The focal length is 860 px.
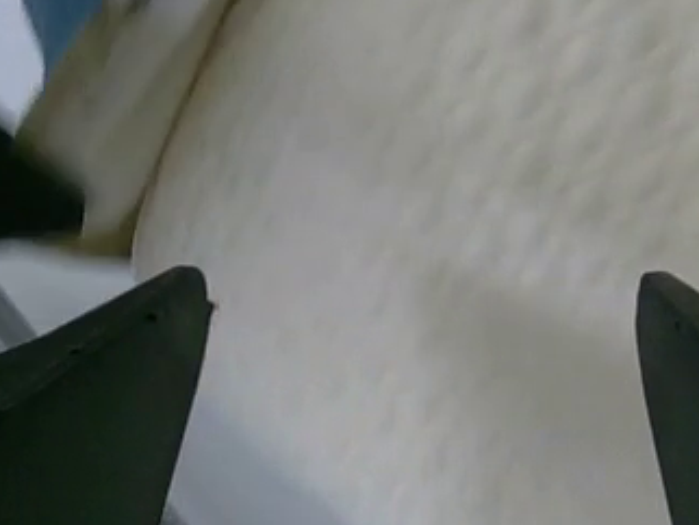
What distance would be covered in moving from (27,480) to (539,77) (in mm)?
149

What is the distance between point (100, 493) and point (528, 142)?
0.435 feet

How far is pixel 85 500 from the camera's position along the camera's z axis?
109 mm

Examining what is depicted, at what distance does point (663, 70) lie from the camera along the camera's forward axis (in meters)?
0.183

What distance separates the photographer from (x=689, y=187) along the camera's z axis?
0.601 ft

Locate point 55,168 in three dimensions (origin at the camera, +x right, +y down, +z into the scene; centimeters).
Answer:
(-8.2, -2.7, 24.8)

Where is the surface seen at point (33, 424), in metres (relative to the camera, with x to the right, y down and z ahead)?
(-0.033, 0.017, 0.096)

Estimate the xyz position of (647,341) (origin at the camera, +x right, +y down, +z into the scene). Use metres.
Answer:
(0.050, 0.013, 0.139)

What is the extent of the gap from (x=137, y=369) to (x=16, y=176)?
131 mm

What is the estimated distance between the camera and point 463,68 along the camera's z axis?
214 millimetres

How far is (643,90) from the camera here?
0.186m

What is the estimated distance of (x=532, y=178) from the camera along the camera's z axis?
0.207 meters

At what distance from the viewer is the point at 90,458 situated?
110 millimetres

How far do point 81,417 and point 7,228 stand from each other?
0.145 meters

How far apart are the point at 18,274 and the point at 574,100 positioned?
368 millimetres

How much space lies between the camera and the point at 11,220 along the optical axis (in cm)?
23.7

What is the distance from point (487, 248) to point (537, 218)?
17mm

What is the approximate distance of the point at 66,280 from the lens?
45.7 cm
